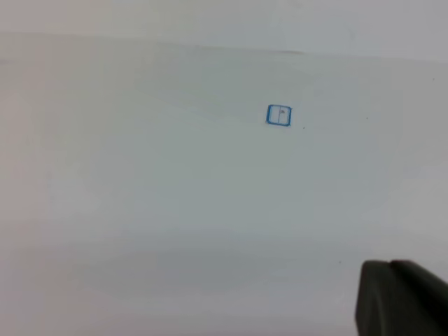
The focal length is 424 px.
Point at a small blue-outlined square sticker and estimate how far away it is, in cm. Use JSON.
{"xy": [278, 115], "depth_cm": 48.3}
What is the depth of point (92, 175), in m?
0.372
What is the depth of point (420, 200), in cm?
40.7
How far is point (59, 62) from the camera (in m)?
0.506
